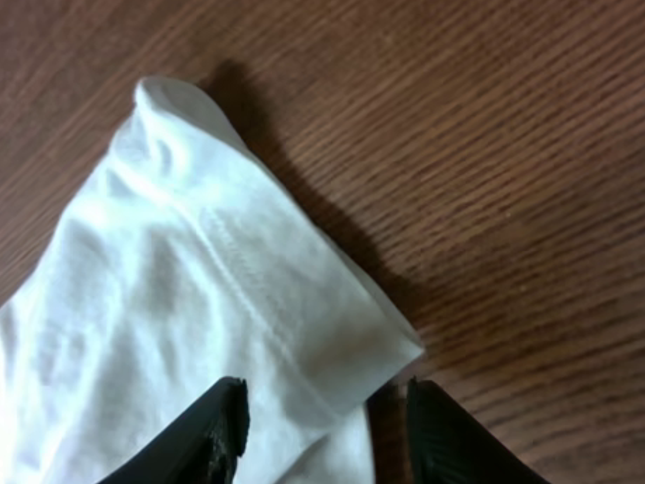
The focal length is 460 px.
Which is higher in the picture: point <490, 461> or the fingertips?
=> The fingertips
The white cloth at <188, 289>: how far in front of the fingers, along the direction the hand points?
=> 1.6 inches
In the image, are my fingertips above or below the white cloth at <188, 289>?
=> Below
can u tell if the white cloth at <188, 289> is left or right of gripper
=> Left
